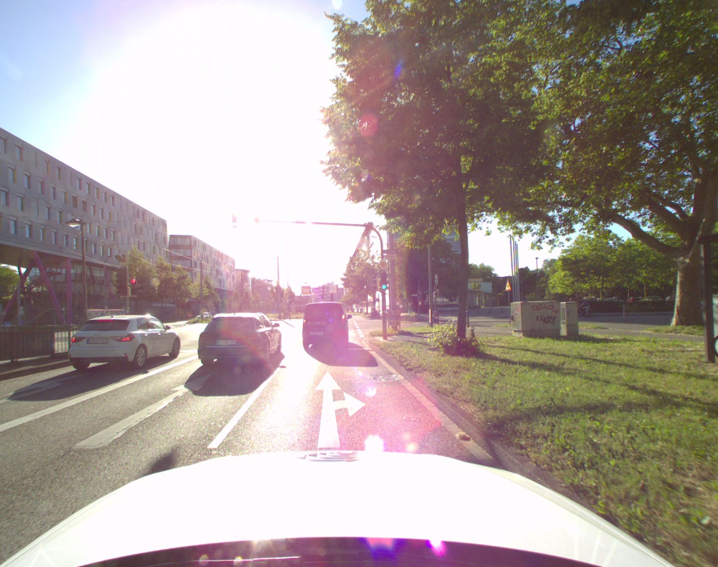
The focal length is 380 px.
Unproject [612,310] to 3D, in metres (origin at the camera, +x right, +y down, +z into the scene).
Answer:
(26.77, 3.00, 43.42)

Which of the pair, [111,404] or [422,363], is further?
[422,363]

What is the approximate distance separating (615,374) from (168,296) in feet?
262

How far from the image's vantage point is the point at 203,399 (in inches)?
244

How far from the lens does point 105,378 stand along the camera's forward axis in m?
8.00

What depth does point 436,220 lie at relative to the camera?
40.0 ft

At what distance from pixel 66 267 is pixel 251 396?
243ft

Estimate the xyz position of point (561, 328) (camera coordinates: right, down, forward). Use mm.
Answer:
(7649, 1739, 15339)

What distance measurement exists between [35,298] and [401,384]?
268ft

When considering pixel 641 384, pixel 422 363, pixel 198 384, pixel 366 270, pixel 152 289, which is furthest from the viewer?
pixel 152 289

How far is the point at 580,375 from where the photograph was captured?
24.3 ft

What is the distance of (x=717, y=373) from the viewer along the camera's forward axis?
24.7 feet

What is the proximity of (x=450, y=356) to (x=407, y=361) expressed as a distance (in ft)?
4.26

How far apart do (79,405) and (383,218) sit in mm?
9830

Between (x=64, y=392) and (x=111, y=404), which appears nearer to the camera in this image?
(x=111, y=404)

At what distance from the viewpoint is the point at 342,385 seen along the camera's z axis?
290 inches

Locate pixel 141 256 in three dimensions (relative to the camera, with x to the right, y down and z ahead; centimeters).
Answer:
(-3945, -485, 6543)

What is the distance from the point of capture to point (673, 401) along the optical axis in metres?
5.35

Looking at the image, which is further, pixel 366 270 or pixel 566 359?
pixel 366 270

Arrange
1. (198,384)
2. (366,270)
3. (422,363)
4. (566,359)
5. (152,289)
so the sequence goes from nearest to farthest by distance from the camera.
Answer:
(198,384)
(422,363)
(566,359)
(366,270)
(152,289)

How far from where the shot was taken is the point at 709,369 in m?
7.89

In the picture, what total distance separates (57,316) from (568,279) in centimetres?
9536

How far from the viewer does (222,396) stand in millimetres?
6419
